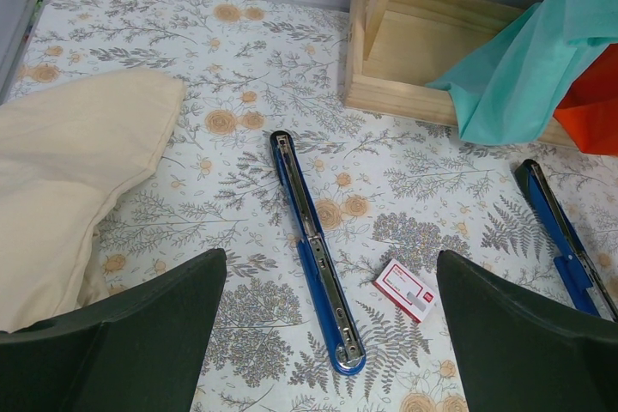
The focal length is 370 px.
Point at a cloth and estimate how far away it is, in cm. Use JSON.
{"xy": [508, 81], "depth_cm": 44.7}
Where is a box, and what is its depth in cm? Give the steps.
Position in the image: (397, 282)
Edges: (383, 270), (429, 310)
Apparent size = √((429 − 383)² + (310 − 270)²) = 61 px
Actual size ≈ 6.8 cm
Depth = focal length × actual size / apparent size = 370 × 6.8 / 61 = 41.2 cm
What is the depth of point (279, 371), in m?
0.369
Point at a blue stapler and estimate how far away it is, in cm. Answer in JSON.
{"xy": [574, 265], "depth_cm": 46.2}
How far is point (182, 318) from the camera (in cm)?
10.8
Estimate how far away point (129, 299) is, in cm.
9.2
